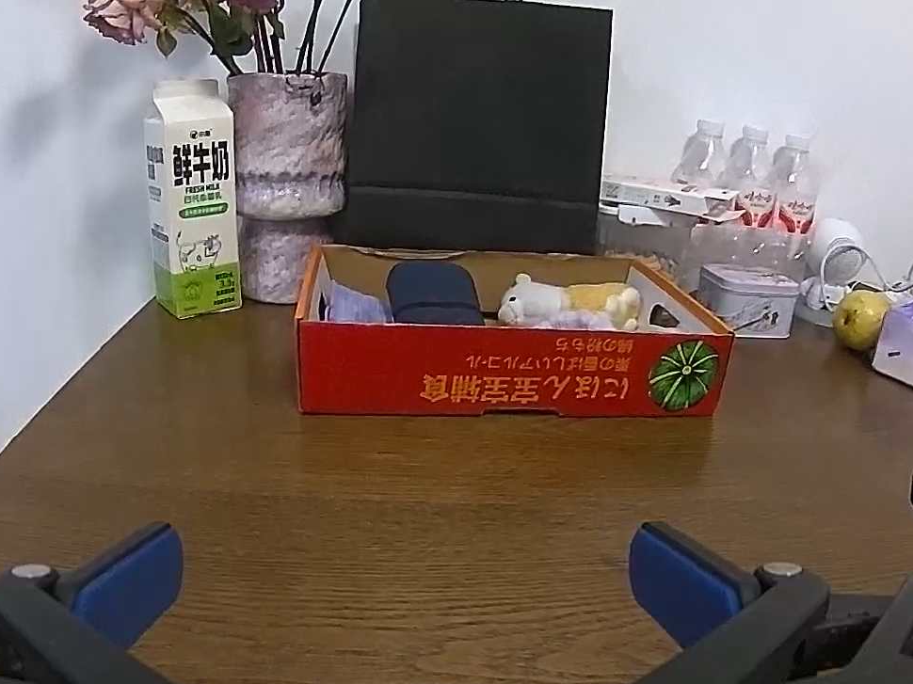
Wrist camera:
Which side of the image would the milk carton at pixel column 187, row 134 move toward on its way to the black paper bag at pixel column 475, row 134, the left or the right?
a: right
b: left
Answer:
a: right
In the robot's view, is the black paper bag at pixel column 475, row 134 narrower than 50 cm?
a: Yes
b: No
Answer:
a: Yes
